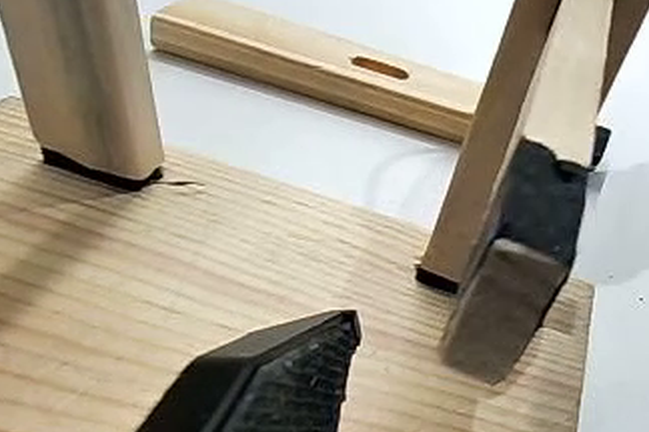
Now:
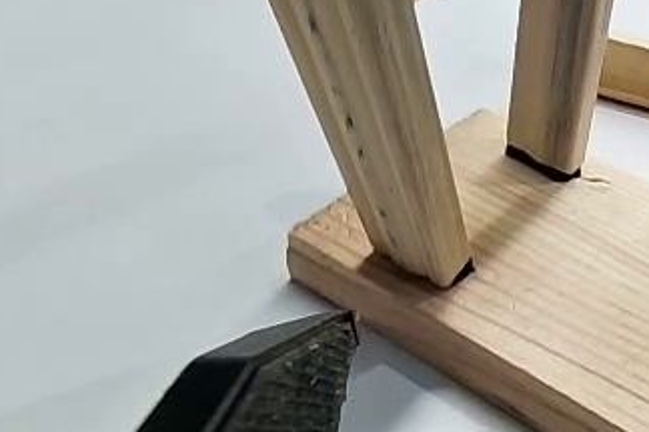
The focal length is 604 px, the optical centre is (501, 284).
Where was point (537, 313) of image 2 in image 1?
[72, 399]
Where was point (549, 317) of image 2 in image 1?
[92, 400]
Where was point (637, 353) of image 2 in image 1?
hidden
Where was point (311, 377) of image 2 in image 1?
on the gripper
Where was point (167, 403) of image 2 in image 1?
on the gripper
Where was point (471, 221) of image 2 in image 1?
out of view
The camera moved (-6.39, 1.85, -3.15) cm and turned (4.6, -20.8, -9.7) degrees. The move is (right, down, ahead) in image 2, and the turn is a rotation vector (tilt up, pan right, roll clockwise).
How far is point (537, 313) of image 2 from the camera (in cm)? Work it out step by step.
Match in image 1: (72, 399)
Lens distortion: small
Corrected for the turn = (72, 399) rotated by (-4.6, 20.8, 9.7) degrees = (326, 381)
Shift in x = 326 − 537 = -211 px
Pixels from centre = 326 − 501 = -175 px
Depth = (focal length × move right − pixels from centre × move ahead) / shift = (604 × (-6.39) − (-175) × (-3.15)) / (-211) = (-3859.56 − 551.25) / (-211) = -4410.81 / (-211) = 20.9 cm
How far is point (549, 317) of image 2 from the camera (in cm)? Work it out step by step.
Match in image 1: (92, 400)
Lens distortion: small
Corrected for the turn = (92, 400) rotated by (-4.6, 20.8, 9.7) degrees = (340, 385)
Shift in x = 340 − 549 = -209 px
Pixels from centre = 340 − 501 = -161 px
Depth = (focal length × move right − pixels from centre × move ahead) / shift = (604 × (-6.39) − (-161) × (-3.15)) / (-209) = (-3859.56 − 507.15) / (-209) = -4366.71 / (-209) = 20.9 cm
